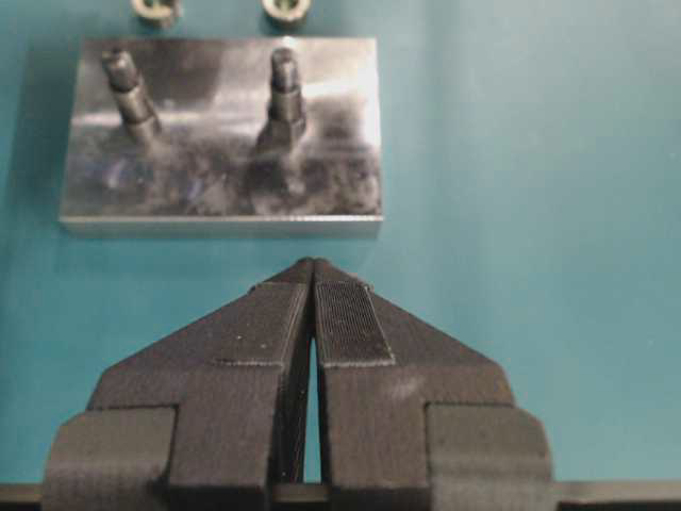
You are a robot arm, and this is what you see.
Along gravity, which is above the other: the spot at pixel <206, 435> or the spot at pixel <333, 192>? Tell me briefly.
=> The spot at pixel <206, 435> is higher.
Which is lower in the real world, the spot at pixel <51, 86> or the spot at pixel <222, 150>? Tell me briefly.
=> It's the spot at pixel <51, 86>.
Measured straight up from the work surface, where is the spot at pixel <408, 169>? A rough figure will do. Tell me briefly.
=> It's 0 millimetres up.
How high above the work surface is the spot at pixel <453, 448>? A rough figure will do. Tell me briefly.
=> It's 239 millimetres up.
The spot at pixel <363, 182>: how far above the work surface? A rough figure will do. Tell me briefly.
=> Its height is 21 millimetres.
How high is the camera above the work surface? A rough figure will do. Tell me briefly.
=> It's 304 millimetres up.
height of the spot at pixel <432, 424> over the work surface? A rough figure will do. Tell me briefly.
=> It's 237 millimetres up.
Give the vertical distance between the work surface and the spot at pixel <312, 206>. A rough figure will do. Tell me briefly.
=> Its height is 21 millimetres.
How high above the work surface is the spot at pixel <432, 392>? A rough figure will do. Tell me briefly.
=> Its height is 234 millimetres.
